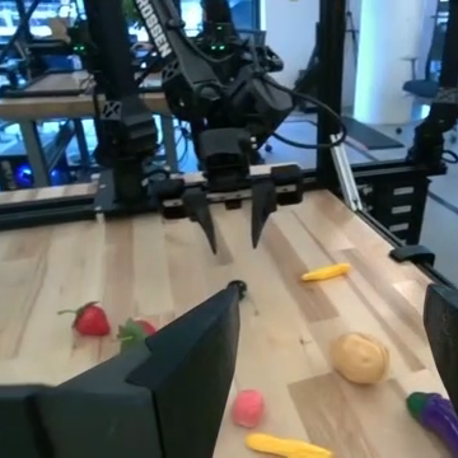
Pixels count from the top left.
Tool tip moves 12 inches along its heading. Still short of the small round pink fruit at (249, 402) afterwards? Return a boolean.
false
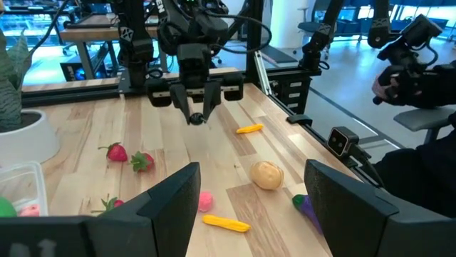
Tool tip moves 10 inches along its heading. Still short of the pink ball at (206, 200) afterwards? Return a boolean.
false
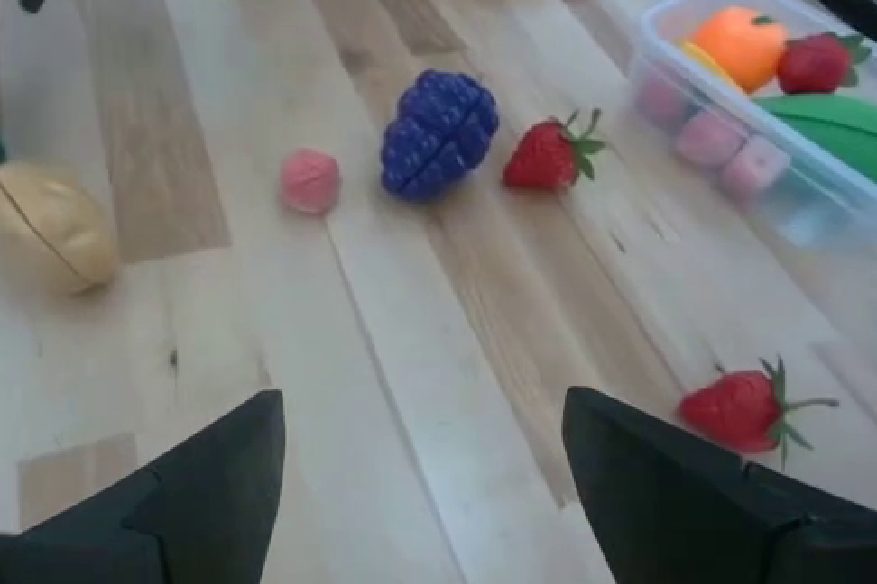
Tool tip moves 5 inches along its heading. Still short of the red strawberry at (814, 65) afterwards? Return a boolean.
true
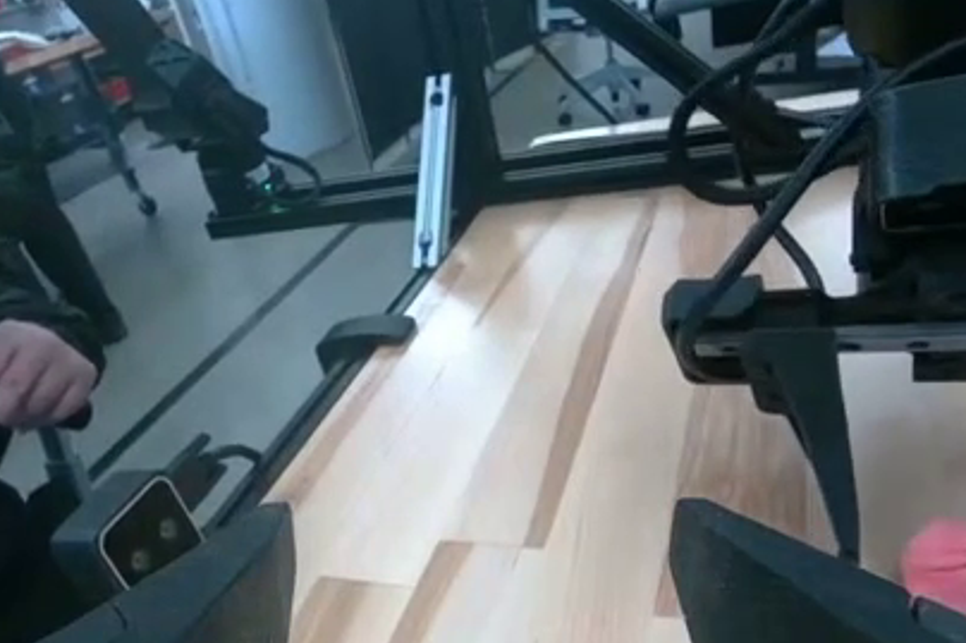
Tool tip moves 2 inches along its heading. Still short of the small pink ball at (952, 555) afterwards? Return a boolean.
true
